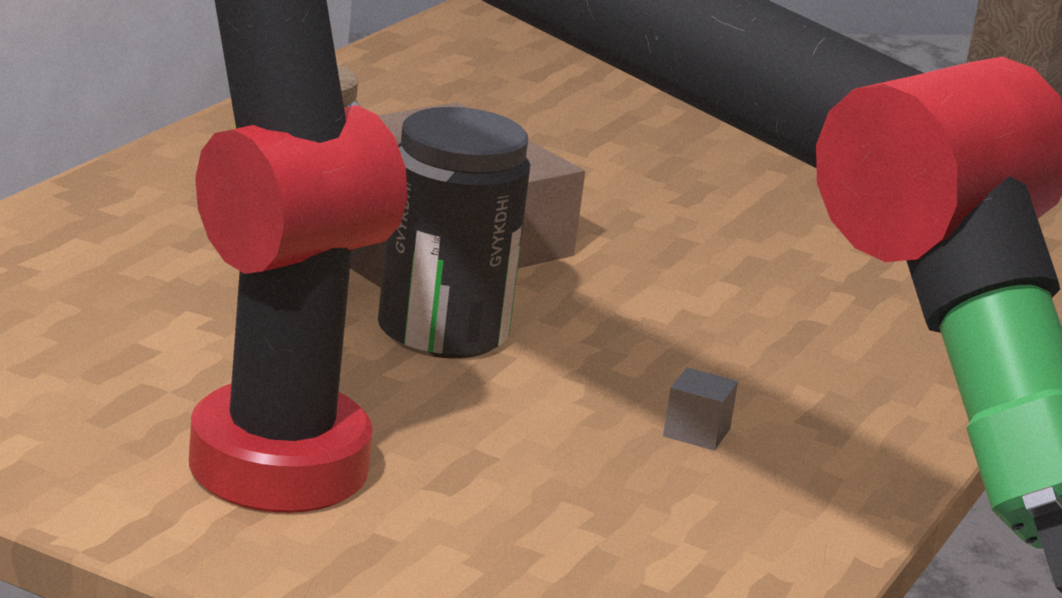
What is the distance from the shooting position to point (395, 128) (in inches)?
65.05

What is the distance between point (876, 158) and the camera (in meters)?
0.998

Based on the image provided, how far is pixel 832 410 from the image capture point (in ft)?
4.841

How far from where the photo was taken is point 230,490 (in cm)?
127.8

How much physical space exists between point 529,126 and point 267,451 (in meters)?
0.657

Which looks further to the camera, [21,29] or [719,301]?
[21,29]

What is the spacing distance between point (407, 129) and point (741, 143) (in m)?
0.515

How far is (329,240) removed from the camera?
1233 mm

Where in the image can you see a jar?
[456, 233]

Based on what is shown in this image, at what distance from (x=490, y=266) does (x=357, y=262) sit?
0.152 metres

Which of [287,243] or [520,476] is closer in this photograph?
[287,243]

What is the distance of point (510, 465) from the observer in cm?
136.1

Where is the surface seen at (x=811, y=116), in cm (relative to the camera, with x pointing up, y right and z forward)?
(7.9, 12.1, 102.5)

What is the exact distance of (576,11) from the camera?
1.089 metres

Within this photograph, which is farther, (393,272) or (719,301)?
(719,301)

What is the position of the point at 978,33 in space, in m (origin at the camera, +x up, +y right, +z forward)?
(0.405, 0.683, 3.626)

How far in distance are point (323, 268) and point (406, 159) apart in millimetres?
209

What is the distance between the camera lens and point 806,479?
1.388 m
